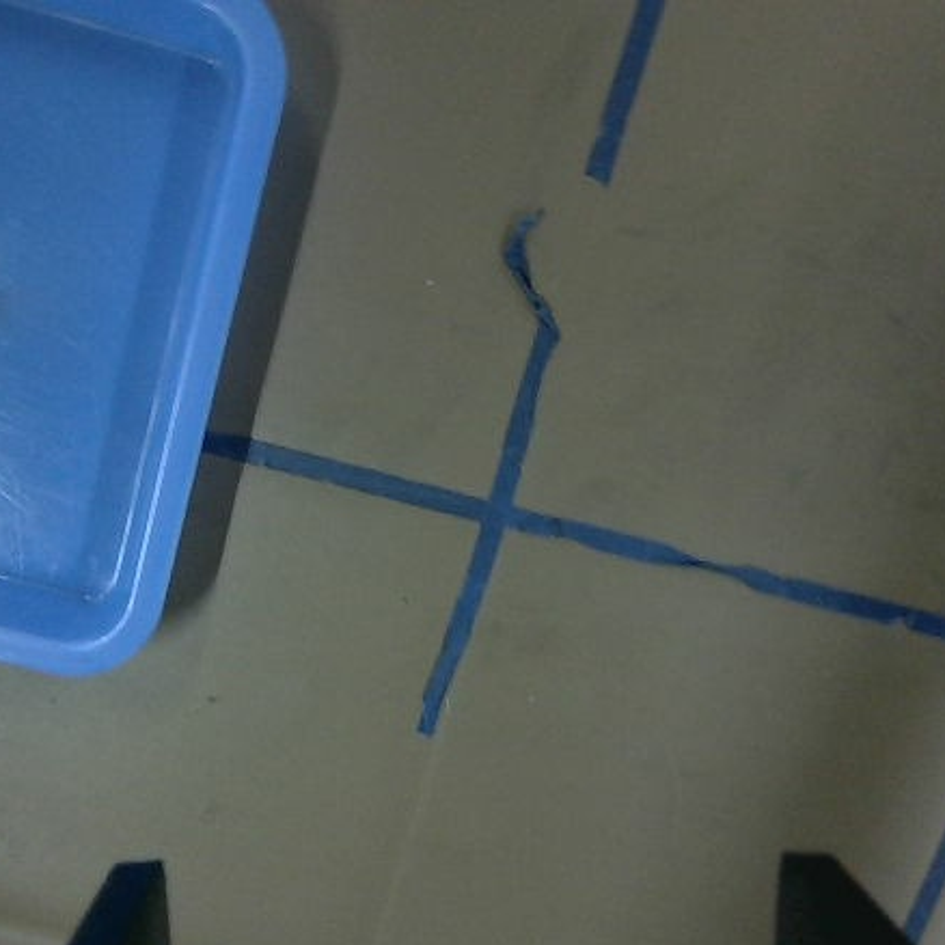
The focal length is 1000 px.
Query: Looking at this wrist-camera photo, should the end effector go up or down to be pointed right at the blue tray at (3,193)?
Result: It's up.
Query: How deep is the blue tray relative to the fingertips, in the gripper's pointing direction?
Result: It's 23.9 centimetres.
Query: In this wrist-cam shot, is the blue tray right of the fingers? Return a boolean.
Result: False
